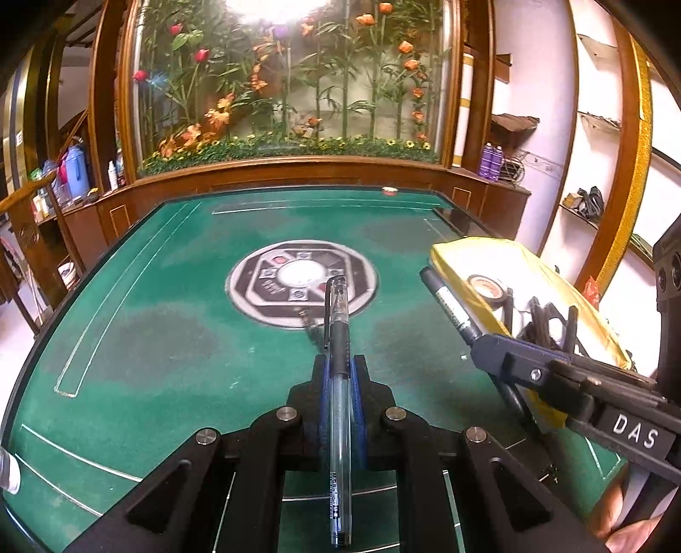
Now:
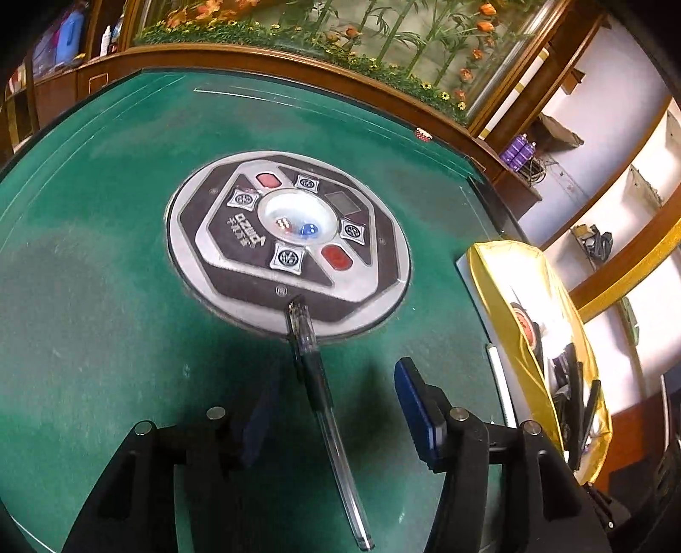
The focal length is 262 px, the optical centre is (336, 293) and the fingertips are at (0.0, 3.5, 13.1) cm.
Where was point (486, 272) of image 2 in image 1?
[443, 260]
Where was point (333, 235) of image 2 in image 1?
[324, 278]
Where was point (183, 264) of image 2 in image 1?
[242, 308]
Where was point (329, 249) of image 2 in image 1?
[321, 285]
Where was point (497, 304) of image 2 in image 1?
[454, 278]
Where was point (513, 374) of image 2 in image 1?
[476, 319]
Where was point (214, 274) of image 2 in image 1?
[260, 309]
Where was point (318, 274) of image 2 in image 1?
[316, 297]
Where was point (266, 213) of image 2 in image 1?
[282, 277]
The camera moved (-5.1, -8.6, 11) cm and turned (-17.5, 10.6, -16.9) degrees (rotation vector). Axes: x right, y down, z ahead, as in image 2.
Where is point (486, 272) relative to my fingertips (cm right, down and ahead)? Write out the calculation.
In image 1: (443, 260)
Lens distortion: too large to triangulate
Depth by eye ≈ 20.6 cm
Right of the camera ≈ 13.4 cm
Down from the camera ≈ -1.9 cm
Offset = (right, down, depth) - fingertips = (13.4, -1.9, 20.6) - (0.0, 3.5, 13.1) = (13.4, -5.4, 7.5) cm
Is that point where the fingertips would close? no
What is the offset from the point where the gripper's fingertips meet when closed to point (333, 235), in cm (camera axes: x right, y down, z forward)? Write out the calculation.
In image 1: (324, 278)
Lens distortion: small
Corrected for the turn = (324, 278) rotated by (17.5, -10.6, 16.9) degrees = (290, 182)
Shift in y = 182 - 235 = -53 px
Pixels from centre = 182 - 293 = -111 px
Depth = (focal length × move down - pixels from centre × move ahead) / shift = (262 × (-8.6) - (-111) × 11) / (-53) = (-2253.2 - (-1221)) / (-53) = -1032.2 / (-53) = 19.5 cm
Right of the camera = (x - centre x) × depth / focal length = (333 - 336) × 19.5 / 262 = -0.2 cm
Down from the camera = (y - centre y) × depth / focal length = (235 - 293) × 19.5 / 262 = -4.3 cm
Offset = (right, down, depth) - fingertips = (-0.2, -4.3, 19.5) - (0.0, 3.5, 13.1) = (-0.2, -7.8, 6.4) cm
Is that point where the fingertips would close? no
